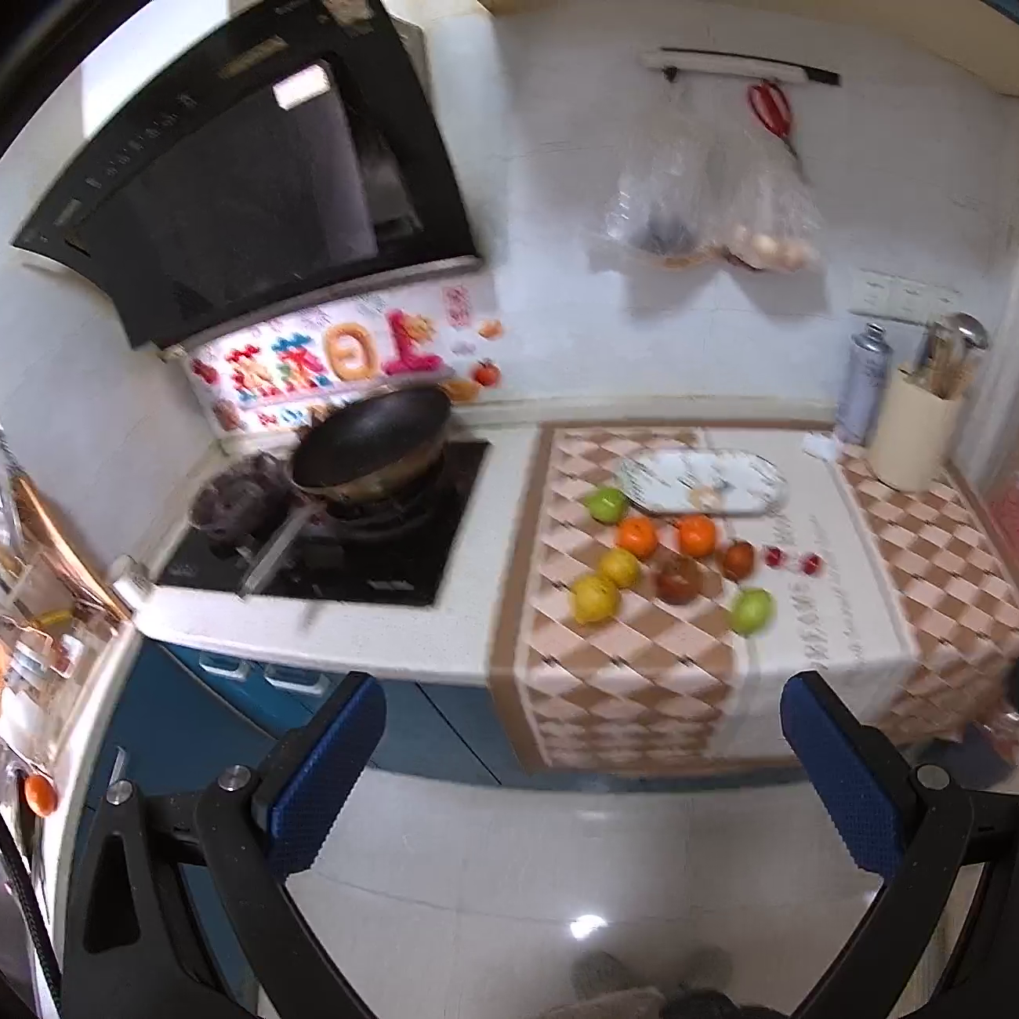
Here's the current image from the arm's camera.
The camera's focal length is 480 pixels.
[request] After the dark stove at pixel (387, 549) and the green fruit at pixel (753, 607) trade places, the green fruit at pixel (753, 607) ends up on which side of where it started in the image, right or left?
(A) right
(B) left
[reply] (B) left
[request] Leave the leftmost of the two items and take the other. Which one gets taken, the lemon at pixel (596, 600) or the green fruit at pixel (753, 607)?
(A) the lemon
(B) the green fruit
[reply] (B) the green fruit
[request] Would the dark stove at pixel (387, 549) have to move rightward in the image to sit directly above or below the lemon at pixel (596, 600)?
(A) yes
(B) no
[reply] (A) yes
